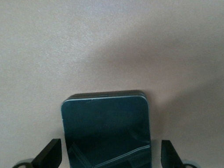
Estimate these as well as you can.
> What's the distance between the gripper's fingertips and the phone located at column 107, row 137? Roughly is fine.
1 in.
